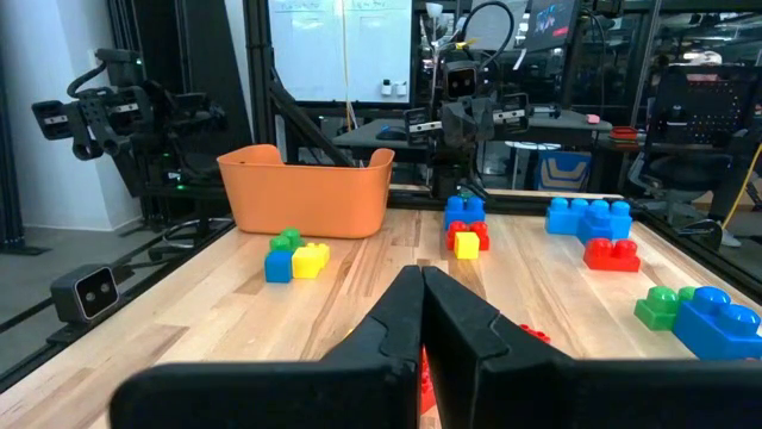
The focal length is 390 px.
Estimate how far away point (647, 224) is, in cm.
71.6
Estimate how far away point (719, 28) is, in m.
3.398
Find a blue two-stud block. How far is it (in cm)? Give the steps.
Position in the image: (562, 215)
Edges: (547, 215), (580, 217)
Span in pixels = sqrt((580 - 547)^2 + (217 - 215)^2) = 33 px
Real span ≈ 5.3 cm
Distance = focal length * real span / span in pixels = 390 * 5.3 / 33 = 62.6 cm
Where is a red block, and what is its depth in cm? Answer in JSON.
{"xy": [607, 256], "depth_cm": 52.7}
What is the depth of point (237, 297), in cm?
45.1
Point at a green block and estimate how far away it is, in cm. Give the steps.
Position in the image: (657, 308)
Edges: (651, 329), (661, 286)
Span in pixels = sqrt((661 - 651)^2 + (329 - 286)^2) = 44 px
Real span ≈ 4.7 cm
Distance = focal length * real span / span in pixels = 390 * 4.7 / 44 = 41.7 cm
